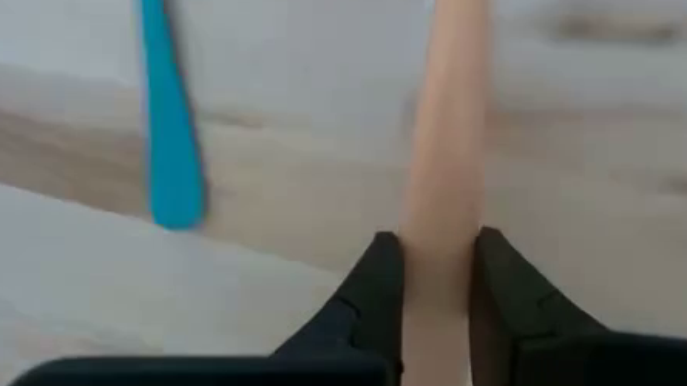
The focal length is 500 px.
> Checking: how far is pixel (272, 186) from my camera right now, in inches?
Maybe 6.0in.
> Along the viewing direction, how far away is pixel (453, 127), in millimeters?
Roughly 114mm.
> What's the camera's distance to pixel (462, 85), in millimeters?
Approximately 115mm.
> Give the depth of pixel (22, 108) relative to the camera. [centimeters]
About 17.5cm from the camera.
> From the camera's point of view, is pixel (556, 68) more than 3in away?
Yes
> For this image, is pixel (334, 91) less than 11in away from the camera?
Yes
